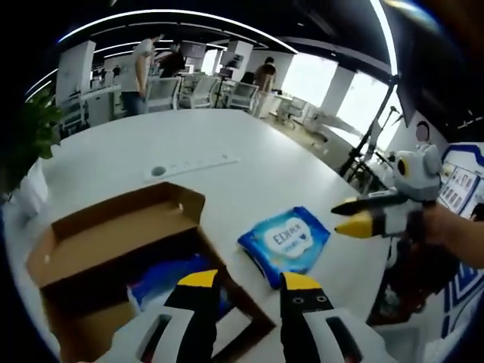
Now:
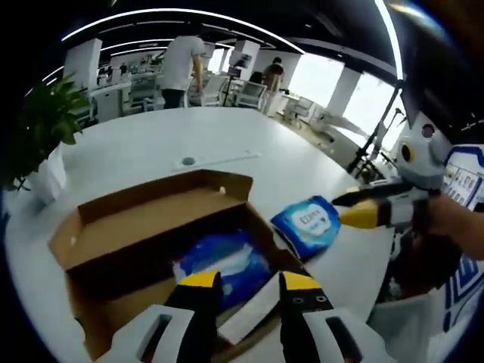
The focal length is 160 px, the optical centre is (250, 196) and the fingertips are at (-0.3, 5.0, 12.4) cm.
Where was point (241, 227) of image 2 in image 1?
[199, 251]
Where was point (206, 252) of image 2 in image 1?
[158, 280]
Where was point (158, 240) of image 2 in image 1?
[119, 262]
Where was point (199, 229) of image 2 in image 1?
[155, 253]
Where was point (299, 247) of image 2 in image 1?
[269, 274]
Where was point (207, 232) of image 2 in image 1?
[162, 257]
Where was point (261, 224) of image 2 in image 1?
[213, 253]
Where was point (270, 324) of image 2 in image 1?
[244, 347]
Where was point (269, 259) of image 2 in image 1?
[228, 290]
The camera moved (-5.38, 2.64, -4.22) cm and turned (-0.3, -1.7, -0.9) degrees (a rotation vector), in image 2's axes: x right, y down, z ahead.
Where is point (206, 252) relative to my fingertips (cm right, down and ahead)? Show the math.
Match in image 1: (158, 280)
Lens distortion: too large to triangulate
Estimated depth ≈ 20.2 cm
Right of the camera ≈ -6.0 cm
Down from the camera ≈ 7.6 cm
From the fingertips = (right, down, depth) − fingertips = (-6.0, 7.6, 20.2) − (-0.3, 5.0, 12.4) = (-5.7, 2.6, 7.8) cm
Between the fingers? no
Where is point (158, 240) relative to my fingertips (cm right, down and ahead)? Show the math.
Match in image 1: (119, 262)
Lens distortion: too large to triangulate
Estimated depth ≈ 16.9 cm
Right of the camera ≈ -11.3 cm
Down from the camera ≈ 5.3 cm
From the fingertips = (right, down, depth) − fingertips = (-11.3, 5.3, 16.9) − (-0.3, 5.0, 12.4) = (-11.0, 0.3, 4.5) cm
Between the fingers? no
